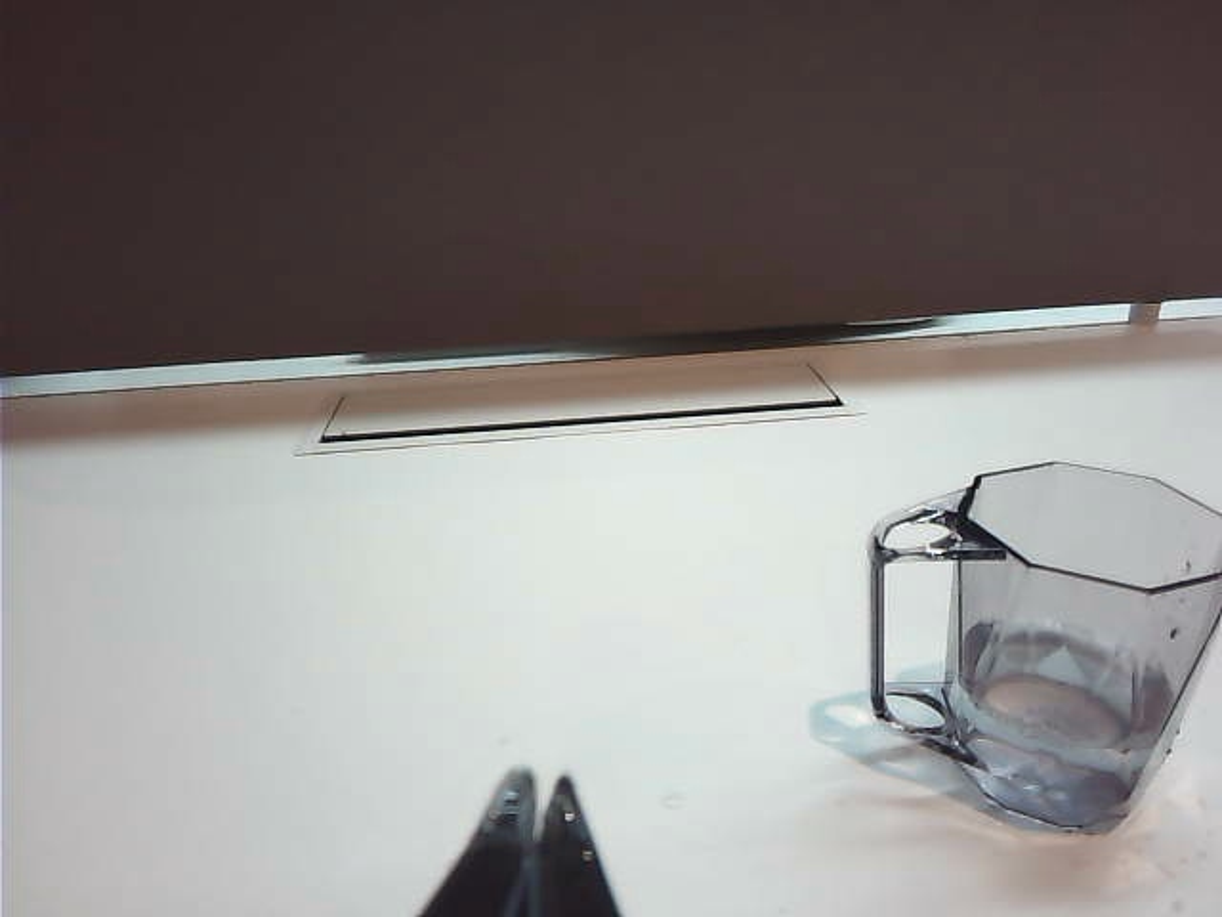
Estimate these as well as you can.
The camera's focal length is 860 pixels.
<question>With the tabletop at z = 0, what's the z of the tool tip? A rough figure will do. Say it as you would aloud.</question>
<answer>Seven inches</answer>
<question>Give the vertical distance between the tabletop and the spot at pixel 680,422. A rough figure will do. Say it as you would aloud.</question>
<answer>Zero inches</answer>
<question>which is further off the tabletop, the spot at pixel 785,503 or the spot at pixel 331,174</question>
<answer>The spot at pixel 331,174</answer>
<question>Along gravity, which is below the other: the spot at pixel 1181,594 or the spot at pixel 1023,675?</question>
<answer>The spot at pixel 1023,675</answer>
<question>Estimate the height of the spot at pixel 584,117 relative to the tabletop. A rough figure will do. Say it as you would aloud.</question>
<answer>Eight inches</answer>
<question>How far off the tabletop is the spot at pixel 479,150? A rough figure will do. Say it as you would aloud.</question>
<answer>Seven inches</answer>
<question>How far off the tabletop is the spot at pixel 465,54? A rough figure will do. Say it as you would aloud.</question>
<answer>Nine inches</answer>
